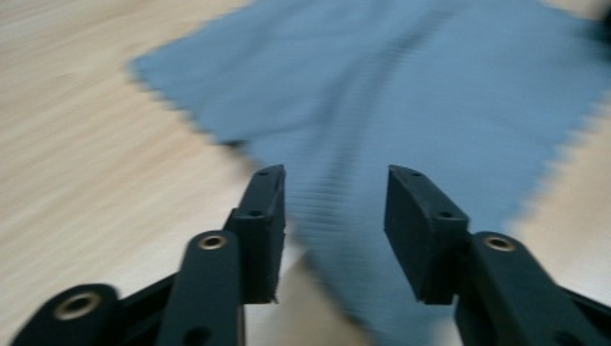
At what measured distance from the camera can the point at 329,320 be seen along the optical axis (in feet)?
0.355

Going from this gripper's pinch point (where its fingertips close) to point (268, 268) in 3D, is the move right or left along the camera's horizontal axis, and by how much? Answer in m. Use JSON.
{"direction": "left", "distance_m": 0.018}

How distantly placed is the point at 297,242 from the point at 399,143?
0.231 feet

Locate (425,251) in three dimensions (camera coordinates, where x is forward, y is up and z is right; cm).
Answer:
(7.2, -1.8, 2.8)

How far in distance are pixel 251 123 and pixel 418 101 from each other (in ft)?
0.297

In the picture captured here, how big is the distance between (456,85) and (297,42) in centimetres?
10.4

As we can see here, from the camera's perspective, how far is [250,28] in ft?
0.736

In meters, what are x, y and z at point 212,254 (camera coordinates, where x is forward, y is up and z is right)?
(0.064, -0.017, -0.019)

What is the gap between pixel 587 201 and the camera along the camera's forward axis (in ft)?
0.421

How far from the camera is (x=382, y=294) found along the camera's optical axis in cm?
11.2

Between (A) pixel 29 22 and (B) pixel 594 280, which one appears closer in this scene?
(B) pixel 594 280

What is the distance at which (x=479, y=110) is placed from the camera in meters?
0.162

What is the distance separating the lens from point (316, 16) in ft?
0.746

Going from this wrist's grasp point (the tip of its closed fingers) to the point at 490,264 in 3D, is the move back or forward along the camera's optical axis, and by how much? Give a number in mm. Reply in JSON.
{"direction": "back", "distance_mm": 55}

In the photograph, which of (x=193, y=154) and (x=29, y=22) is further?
(x=29, y=22)

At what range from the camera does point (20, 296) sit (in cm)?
12.0

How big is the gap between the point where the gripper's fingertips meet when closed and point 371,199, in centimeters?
2.9

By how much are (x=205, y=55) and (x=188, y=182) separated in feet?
0.337

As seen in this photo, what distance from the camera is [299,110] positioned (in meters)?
0.171

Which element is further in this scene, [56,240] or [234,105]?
[234,105]

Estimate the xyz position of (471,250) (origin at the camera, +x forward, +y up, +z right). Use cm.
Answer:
(6.6, -1.6, 3.5)

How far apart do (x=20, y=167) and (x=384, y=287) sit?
0.607ft

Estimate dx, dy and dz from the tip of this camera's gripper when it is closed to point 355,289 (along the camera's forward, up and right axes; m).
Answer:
(0.000, -0.035, 0.008)

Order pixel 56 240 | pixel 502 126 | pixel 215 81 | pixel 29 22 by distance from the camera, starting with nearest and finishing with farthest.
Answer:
1. pixel 56 240
2. pixel 502 126
3. pixel 215 81
4. pixel 29 22

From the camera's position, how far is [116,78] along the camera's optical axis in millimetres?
199

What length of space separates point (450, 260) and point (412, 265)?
0.011 meters

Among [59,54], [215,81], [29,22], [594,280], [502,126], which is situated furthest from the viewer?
[29,22]
